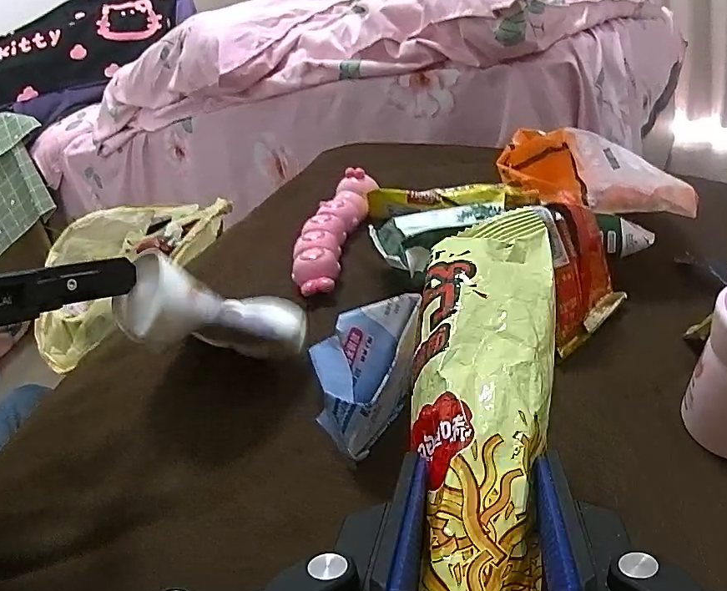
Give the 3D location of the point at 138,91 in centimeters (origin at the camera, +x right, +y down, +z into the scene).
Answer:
(-52.0, -45.1, 101.5)

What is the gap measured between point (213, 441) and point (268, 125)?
2.215 ft

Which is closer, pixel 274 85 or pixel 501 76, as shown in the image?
pixel 501 76

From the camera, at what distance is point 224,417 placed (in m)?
0.262

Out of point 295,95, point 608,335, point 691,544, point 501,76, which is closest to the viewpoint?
point 691,544

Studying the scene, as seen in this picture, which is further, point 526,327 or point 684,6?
point 684,6

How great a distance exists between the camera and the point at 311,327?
12.32 inches

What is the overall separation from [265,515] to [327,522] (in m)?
0.029

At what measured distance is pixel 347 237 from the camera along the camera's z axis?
1.313 feet

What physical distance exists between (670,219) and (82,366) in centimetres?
46.1

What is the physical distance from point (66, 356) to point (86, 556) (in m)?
0.290

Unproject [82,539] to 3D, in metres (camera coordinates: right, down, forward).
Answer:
(-0.148, 0.113, 0.210)

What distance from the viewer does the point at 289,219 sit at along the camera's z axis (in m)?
0.451

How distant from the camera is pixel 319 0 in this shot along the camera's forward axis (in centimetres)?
88.9

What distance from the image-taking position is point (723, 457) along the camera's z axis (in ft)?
0.586

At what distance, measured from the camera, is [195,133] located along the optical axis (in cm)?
95.0

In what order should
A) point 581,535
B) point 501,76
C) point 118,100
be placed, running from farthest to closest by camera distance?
point 118,100 → point 501,76 → point 581,535

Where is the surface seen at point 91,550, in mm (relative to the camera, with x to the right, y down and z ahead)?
(-140, 115, 204)

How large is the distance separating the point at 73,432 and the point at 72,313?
0.768ft

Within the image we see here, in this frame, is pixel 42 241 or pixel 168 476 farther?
pixel 42 241

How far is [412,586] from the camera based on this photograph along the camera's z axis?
85 mm

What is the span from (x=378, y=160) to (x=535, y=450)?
46.7 centimetres

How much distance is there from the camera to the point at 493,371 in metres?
0.124
